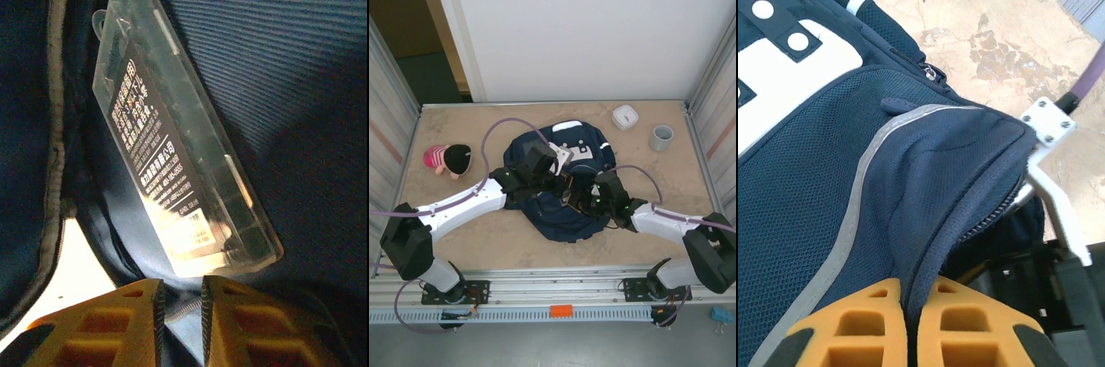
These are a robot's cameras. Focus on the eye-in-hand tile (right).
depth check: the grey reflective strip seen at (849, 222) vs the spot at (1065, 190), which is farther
The spot at (1065, 190)
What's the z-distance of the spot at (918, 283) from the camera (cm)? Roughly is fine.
Approximately 7 cm
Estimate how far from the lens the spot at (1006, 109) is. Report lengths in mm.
Approximately 370 mm
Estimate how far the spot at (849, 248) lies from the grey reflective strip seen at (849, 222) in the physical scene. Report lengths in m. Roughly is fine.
Approximately 0.01 m
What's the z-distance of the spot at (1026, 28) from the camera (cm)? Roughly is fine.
Approximately 43 cm
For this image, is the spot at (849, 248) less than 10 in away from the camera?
Yes
